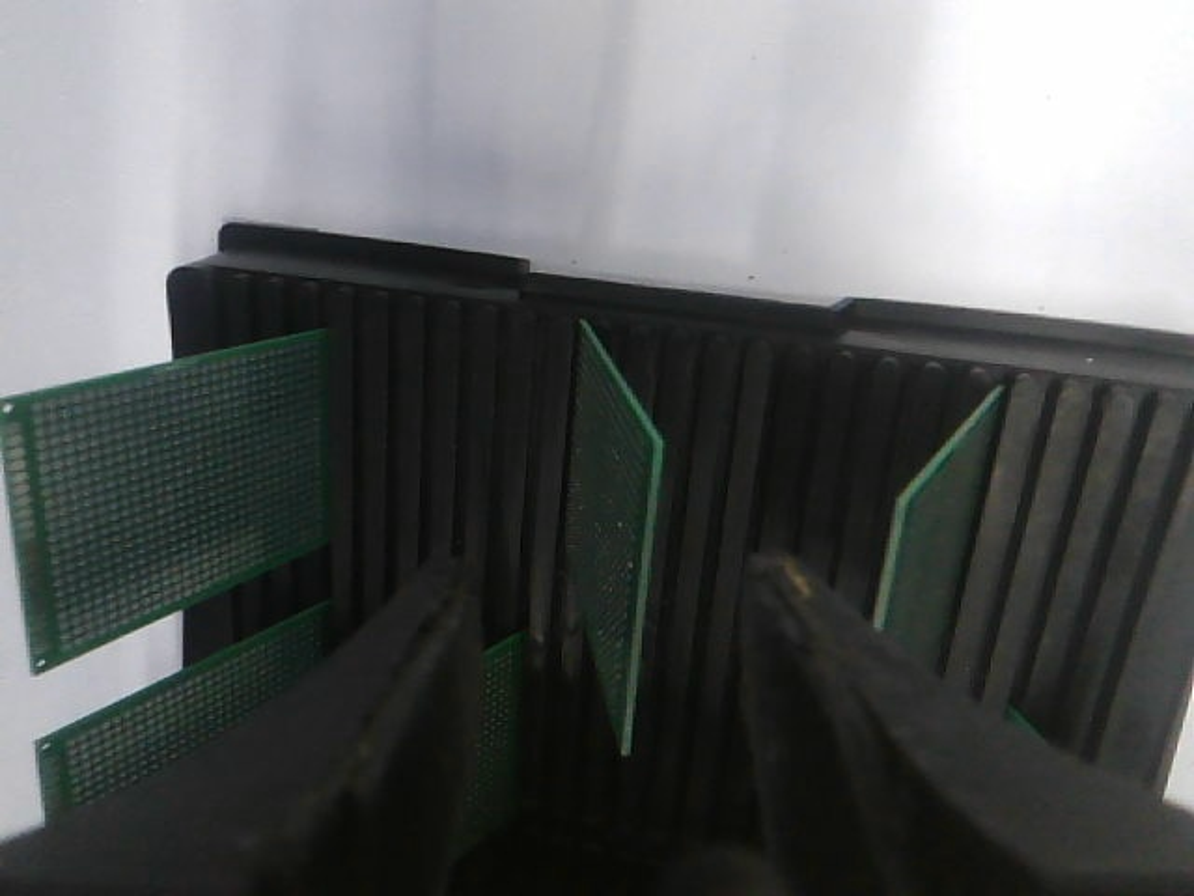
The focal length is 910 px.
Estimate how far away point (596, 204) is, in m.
0.246
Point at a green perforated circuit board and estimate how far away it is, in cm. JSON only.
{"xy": [168, 484], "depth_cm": 20.4}
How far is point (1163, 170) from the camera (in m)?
0.215
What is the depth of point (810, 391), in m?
0.209
